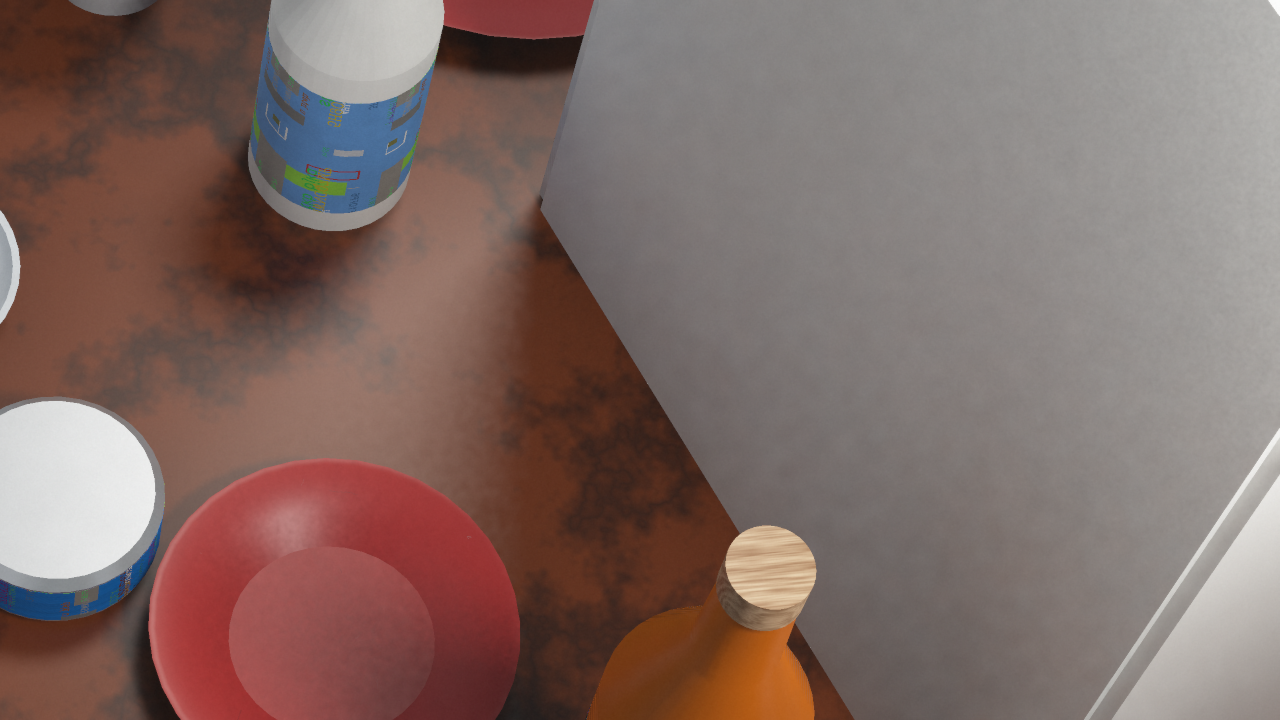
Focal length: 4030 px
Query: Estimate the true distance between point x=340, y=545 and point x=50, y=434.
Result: Roughly 0.12 m.
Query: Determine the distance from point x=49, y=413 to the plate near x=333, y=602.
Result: Roughly 0.13 m.
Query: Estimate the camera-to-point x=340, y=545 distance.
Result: Roughly 1.61 m.
